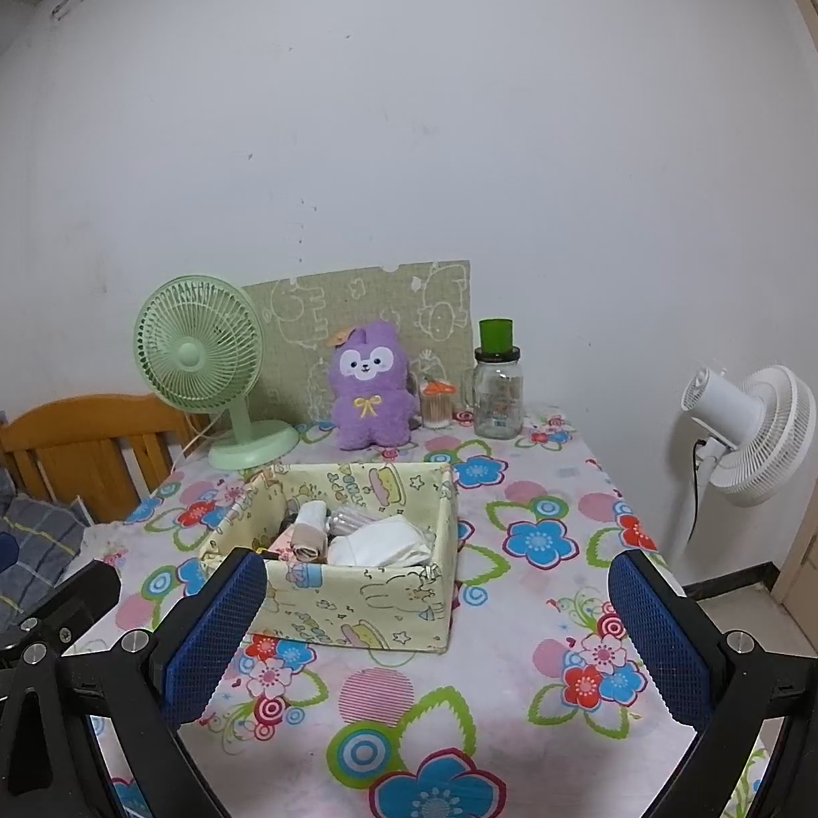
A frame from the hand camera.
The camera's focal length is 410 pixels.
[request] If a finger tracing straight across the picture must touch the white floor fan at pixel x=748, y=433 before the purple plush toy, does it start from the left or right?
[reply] Right
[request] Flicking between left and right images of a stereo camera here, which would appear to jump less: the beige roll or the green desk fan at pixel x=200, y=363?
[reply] The green desk fan
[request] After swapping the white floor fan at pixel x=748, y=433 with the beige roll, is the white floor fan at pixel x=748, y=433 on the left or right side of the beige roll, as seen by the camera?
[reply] Left
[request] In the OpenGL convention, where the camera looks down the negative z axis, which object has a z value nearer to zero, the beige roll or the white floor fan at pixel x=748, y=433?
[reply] The beige roll
